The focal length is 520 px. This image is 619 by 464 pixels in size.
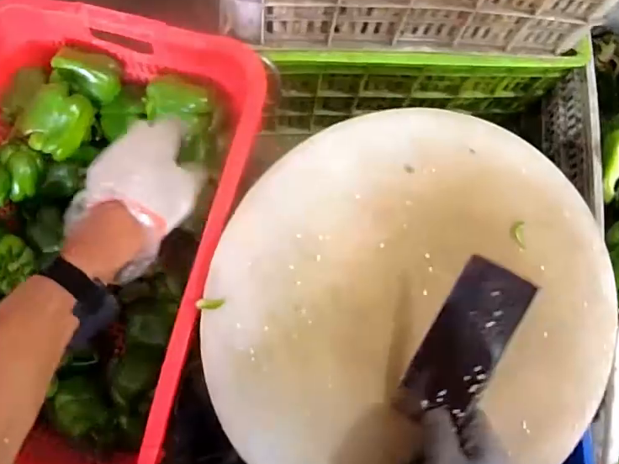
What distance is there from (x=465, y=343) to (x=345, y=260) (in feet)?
0.493

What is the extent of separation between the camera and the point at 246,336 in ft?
1.665

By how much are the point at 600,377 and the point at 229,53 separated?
0.591 meters

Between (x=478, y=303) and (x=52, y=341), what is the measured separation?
0.361 metres

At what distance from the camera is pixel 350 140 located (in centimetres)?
55.2

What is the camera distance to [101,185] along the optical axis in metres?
0.424

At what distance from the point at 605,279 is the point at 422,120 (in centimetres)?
29.6

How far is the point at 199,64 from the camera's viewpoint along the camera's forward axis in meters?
0.625

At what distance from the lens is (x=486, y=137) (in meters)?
0.570

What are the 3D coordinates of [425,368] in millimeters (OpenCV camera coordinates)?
(112, 134, 484)

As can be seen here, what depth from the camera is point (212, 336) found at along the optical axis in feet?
1.661

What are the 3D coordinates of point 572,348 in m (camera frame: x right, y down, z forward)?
(0.302, 0.144, 0.533)

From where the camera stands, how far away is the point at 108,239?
421mm

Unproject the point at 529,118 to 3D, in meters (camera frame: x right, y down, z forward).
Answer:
(0.372, -0.179, 0.801)

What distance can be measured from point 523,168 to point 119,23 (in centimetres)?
52.3

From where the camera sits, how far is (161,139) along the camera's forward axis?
0.457 meters

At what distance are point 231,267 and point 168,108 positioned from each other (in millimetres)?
241

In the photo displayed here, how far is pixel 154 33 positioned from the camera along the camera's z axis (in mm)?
587
